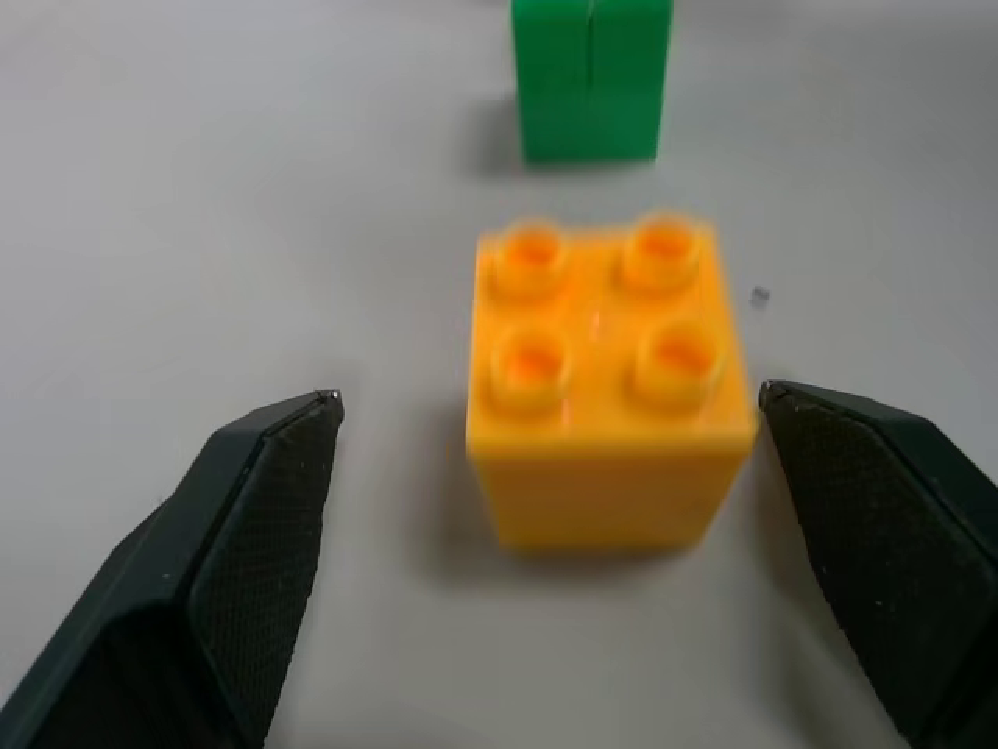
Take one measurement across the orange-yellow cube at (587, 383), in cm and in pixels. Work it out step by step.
True size ≈ 3.2 cm
Edges: (471, 383), (746, 383)
Size in the image = 746 − 471 = 275 px
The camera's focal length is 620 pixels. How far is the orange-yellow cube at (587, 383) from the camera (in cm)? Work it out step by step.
Depth = focal length × true size / size in the image = 620 × 3.2 / 275 = 7.2 cm
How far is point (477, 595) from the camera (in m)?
0.090
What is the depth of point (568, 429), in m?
0.070
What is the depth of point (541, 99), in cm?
12.7
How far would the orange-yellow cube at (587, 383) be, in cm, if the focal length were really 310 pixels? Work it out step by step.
Depth = focal length × true size / size in the image = 310 × 3.2 / 275 = 3.6 cm
